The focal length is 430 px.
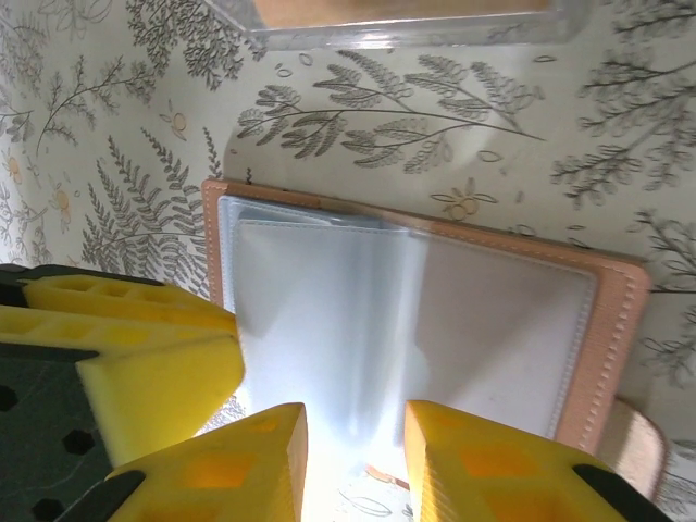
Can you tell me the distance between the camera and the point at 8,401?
0.084m

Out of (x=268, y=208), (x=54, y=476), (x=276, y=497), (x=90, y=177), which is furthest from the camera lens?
(x=90, y=177)

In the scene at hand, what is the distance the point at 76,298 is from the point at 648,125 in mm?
158

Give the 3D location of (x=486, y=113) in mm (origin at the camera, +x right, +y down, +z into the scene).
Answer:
(38, -41, 118)

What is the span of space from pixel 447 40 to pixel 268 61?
67mm

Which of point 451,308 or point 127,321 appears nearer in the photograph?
point 127,321

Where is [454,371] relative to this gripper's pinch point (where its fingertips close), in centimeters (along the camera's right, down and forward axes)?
(3.1, -0.1, 4.0)

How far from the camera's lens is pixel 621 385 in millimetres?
119

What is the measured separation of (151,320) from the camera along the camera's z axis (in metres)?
0.123

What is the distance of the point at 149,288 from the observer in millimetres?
139

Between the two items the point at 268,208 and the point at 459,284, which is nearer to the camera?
the point at 459,284

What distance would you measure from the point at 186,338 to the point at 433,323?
0.073 metres

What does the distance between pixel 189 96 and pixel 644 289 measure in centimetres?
17.5

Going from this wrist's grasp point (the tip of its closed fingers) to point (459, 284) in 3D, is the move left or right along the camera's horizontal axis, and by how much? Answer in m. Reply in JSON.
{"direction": "right", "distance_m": 0.032}

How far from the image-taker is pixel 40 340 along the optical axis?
3.64 inches

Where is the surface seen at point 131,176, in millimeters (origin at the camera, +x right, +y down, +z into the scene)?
(-111, -42, 213)

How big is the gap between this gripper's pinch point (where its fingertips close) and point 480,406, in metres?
0.056

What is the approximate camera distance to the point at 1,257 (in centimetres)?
33.1

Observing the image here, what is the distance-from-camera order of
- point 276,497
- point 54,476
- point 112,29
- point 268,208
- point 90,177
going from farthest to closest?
point 90,177 → point 112,29 → point 268,208 → point 54,476 → point 276,497

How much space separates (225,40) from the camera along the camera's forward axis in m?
0.159

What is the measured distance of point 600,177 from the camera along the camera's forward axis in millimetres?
108

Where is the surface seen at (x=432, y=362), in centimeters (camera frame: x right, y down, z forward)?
(2.6, 3.3, 13.7)

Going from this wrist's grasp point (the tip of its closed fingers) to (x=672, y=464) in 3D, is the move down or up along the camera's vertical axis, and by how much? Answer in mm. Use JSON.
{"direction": "down", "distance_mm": 21}

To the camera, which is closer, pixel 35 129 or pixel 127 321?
pixel 127 321

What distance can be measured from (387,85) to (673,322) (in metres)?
0.103

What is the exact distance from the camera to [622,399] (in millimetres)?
120
